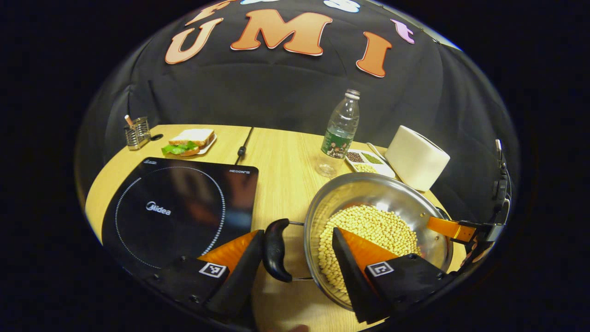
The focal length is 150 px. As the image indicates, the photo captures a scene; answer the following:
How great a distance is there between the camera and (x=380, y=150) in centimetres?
60.0

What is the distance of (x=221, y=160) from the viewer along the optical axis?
1.039 ft

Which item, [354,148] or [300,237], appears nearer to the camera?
[300,237]

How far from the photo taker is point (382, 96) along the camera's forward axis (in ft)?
1.719

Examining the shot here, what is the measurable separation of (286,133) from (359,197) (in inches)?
14.87

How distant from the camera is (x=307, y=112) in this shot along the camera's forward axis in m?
0.567

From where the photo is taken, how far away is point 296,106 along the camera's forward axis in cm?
54.8

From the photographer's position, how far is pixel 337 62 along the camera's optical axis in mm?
426

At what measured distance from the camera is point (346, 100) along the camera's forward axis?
23.4 cm

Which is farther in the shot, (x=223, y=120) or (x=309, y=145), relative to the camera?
(x=223, y=120)

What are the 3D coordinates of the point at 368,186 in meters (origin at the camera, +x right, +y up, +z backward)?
(0.140, -0.041, -0.249)

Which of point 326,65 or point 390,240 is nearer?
point 390,240

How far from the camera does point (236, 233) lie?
13.6cm

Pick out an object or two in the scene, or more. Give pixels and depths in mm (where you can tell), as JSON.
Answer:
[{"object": "wooden table", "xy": [286, 179], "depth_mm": 307}, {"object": "pot", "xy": [378, 230], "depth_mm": 209}, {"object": "plate", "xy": [206, 147], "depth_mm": 342}, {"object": "water bottle", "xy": [340, 133]}, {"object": "induction cooktop", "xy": [179, 212]}, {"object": "small metal holder", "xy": [137, 132]}]

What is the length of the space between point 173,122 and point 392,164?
994 mm

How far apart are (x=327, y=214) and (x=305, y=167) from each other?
169 mm

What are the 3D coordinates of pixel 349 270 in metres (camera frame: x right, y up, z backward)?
(0.039, -0.083, -0.074)

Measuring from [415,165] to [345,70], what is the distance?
48.3cm
